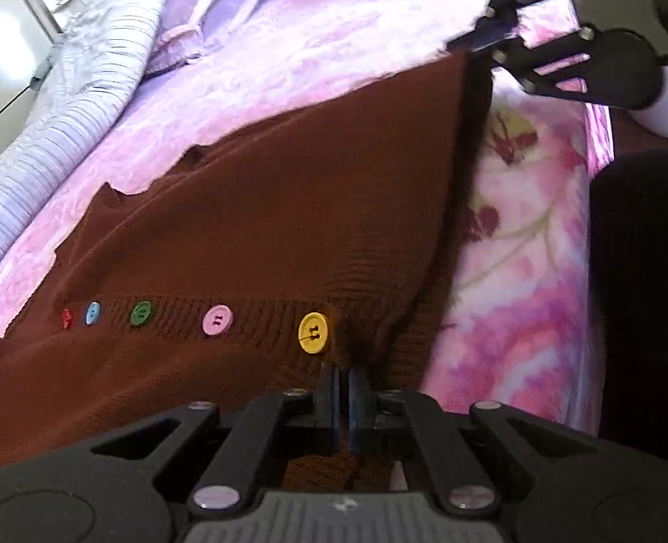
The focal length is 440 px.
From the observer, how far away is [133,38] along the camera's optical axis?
0.766m

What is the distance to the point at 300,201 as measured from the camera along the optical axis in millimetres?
245

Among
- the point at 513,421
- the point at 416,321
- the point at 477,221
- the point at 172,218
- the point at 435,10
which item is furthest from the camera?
the point at 435,10

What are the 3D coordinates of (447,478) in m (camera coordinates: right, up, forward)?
(0.019, -0.034, 0.064)

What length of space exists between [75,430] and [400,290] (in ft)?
0.591

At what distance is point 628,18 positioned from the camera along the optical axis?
13.3 centimetres

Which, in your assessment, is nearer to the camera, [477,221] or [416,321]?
[416,321]

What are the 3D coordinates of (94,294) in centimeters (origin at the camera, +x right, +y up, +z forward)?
(-18.2, -1.8, 29.3)

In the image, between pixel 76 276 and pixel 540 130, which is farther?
pixel 76 276

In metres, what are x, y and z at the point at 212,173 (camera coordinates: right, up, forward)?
(-0.083, 0.067, 0.283)

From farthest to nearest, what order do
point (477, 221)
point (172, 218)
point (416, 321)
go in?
point (172, 218) → point (477, 221) → point (416, 321)

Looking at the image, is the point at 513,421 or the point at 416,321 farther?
the point at 416,321

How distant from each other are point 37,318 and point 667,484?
480 millimetres

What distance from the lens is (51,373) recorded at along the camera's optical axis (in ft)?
0.853

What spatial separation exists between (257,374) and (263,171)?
13.7 cm

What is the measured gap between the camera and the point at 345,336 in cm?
17.6

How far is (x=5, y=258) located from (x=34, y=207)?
110 millimetres

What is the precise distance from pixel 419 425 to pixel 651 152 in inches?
11.76

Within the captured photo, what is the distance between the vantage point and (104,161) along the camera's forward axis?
0.646 m

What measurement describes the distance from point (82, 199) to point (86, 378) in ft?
1.456

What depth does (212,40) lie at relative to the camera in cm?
85.4

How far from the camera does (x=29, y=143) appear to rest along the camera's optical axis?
664 mm

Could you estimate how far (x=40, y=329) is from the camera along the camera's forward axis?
336mm
